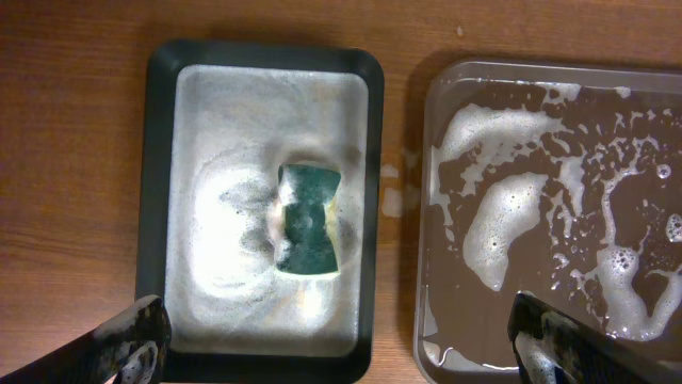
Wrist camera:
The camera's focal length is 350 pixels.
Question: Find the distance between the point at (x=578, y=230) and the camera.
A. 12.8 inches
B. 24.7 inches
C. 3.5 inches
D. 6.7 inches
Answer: A

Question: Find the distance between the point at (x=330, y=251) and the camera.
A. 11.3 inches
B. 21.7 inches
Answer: A

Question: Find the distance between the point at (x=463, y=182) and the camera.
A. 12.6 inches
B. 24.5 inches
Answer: A

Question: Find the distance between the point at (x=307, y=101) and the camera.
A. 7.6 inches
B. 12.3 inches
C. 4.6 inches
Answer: B

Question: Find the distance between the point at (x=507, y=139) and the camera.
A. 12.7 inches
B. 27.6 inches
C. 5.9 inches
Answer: A

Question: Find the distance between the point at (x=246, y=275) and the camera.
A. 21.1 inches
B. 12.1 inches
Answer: B

